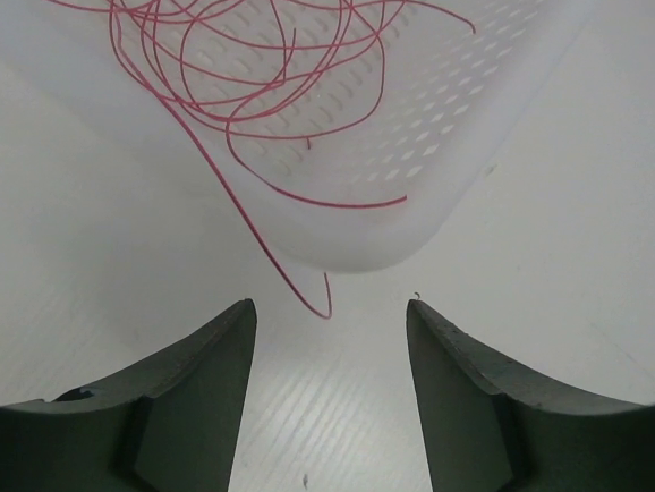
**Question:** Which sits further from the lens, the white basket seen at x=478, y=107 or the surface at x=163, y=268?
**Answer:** surface at x=163, y=268

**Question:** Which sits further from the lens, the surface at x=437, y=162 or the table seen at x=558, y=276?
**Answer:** table seen at x=558, y=276

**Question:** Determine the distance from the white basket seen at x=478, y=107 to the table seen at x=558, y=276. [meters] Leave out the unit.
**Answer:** 0.17

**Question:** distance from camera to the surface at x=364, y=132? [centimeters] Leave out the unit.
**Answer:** 23

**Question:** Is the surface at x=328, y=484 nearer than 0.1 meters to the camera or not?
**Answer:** no

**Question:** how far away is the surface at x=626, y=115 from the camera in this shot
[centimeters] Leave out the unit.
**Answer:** 31

